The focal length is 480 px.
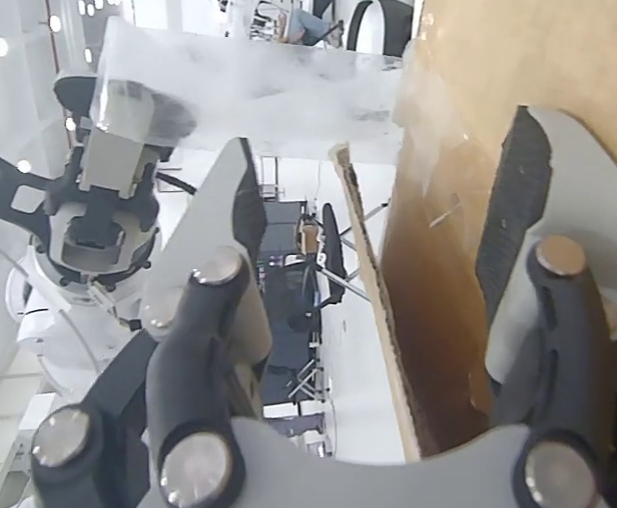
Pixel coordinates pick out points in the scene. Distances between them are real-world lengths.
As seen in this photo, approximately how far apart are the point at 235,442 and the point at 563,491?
3.8 centimetres

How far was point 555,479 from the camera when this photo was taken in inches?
2.19

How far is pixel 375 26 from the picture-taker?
1.98 meters

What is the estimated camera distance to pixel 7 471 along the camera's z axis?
554.2 centimetres

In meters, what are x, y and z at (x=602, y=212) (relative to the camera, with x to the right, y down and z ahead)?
(0.055, -0.006, 0.085)

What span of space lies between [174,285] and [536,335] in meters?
0.06

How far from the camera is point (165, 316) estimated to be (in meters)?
0.09

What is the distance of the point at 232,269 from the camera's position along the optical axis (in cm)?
9.2

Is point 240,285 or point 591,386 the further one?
point 240,285

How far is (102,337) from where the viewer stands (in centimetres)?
36.4

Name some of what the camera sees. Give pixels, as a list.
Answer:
- tape (248, 78)

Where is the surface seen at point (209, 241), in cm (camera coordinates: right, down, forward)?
(-2.0, -0.3, 10.1)

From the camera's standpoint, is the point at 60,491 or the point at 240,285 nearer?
the point at 60,491

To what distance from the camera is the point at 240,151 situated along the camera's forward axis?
121 mm

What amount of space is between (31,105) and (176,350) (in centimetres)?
750.1

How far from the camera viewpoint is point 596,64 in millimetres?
89
